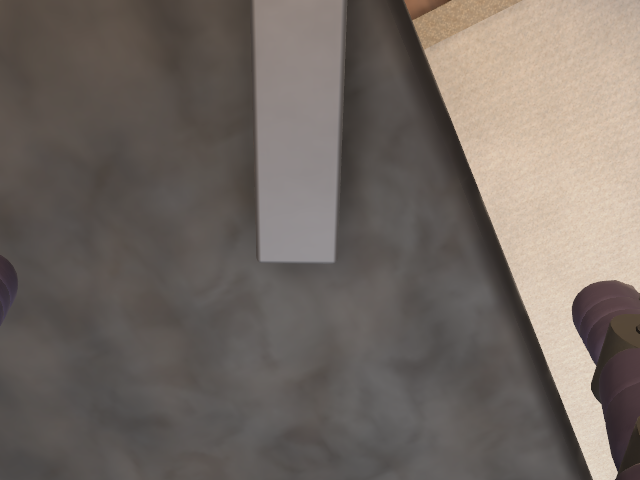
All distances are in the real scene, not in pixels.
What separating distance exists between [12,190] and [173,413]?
4.85 inches

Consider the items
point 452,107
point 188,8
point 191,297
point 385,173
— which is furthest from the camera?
point 452,107

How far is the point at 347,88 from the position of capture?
211 millimetres

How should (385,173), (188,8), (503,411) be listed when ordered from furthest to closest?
(503,411)
(385,173)
(188,8)

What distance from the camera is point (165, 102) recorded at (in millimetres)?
211

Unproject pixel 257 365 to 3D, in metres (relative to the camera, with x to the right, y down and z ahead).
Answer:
(-0.029, 0.058, 0.260)

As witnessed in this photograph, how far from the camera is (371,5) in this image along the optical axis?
0.200 metres

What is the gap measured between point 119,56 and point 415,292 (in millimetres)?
150

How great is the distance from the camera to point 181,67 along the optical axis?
20.6cm

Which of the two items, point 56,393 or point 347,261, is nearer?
point 347,261

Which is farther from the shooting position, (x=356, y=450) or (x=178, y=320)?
(x=356, y=450)

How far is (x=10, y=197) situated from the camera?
0.737 ft

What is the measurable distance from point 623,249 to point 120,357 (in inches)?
42.38

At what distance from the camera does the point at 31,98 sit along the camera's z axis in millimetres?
210

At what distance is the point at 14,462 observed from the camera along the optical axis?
279mm

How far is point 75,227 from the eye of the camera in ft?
0.756

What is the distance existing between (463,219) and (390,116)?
0.054 meters

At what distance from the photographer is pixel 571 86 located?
0.967 meters

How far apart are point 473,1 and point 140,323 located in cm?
84.5

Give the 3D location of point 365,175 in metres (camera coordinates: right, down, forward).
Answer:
(0.018, -0.026, 0.224)

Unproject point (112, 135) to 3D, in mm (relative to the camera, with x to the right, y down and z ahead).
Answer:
(-79, -40, 216)

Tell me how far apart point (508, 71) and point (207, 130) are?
2.812 ft
